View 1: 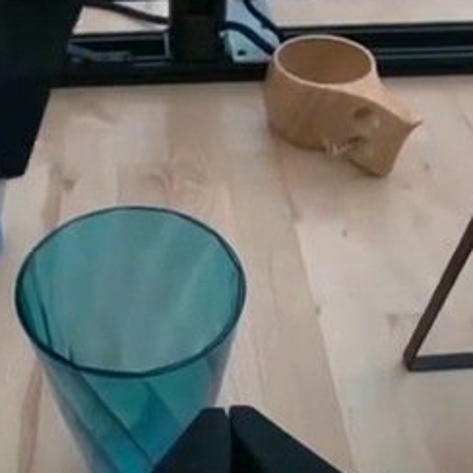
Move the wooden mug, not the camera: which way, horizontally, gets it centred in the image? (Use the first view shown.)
left
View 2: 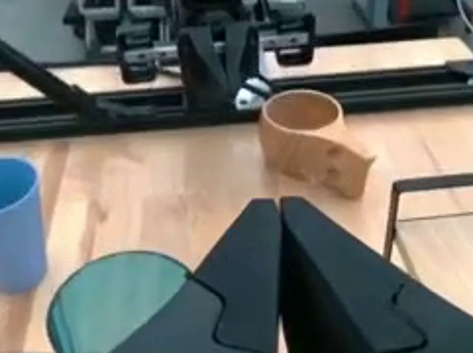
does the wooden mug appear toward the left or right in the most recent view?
right
